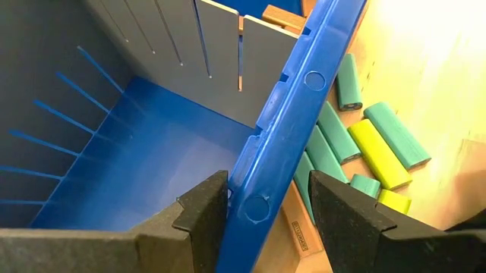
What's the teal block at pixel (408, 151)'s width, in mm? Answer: 24
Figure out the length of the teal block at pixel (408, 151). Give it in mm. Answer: 74
